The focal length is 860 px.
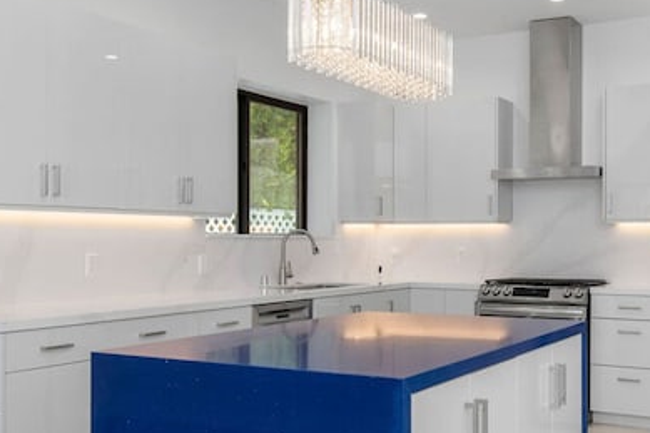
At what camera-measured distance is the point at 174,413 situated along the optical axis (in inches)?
91.7

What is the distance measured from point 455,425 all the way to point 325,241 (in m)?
4.25

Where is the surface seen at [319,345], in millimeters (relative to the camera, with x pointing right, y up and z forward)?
(-14, -390, 2597)

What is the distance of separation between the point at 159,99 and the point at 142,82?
0.14 metres

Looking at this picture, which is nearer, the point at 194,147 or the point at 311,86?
the point at 194,147

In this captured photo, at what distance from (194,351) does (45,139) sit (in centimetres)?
189

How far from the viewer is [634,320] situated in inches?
211

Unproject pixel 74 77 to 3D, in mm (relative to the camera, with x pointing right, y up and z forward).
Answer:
(-1158, 642, 4078)

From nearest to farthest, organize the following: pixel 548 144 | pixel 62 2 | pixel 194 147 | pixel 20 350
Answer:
pixel 20 350, pixel 62 2, pixel 194 147, pixel 548 144

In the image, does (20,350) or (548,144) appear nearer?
(20,350)

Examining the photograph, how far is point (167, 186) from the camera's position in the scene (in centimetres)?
462

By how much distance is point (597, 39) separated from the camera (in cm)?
614

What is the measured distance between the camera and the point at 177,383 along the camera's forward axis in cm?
232

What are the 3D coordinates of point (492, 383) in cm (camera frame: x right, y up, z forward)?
(49, -49, 249)

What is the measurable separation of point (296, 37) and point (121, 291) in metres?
2.40

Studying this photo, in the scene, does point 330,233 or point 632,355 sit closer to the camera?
point 632,355

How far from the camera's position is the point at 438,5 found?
5.77m

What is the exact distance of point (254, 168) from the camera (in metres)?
5.97

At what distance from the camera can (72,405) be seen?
3.67 metres

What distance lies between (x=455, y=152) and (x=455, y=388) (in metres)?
4.17

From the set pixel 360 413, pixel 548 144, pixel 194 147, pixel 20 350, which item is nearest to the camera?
pixel 360 413

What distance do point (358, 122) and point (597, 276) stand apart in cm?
210

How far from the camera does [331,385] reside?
2.08 meters
